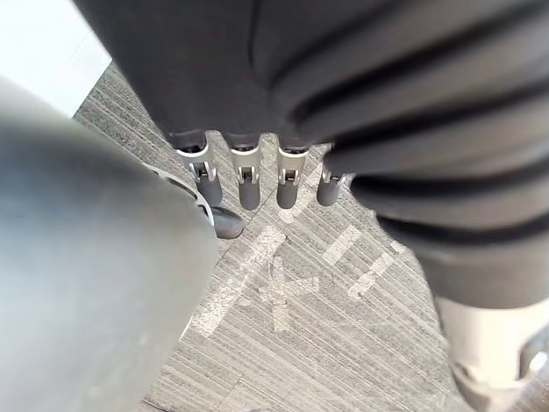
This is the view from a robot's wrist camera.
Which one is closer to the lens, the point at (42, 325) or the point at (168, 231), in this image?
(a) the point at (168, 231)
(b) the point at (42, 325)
b
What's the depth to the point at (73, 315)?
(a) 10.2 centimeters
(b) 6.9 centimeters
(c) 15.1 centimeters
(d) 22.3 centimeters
b
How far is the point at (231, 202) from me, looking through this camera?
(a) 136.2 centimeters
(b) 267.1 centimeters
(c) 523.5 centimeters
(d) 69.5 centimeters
d
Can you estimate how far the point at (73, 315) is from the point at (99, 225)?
2.6 centimeters
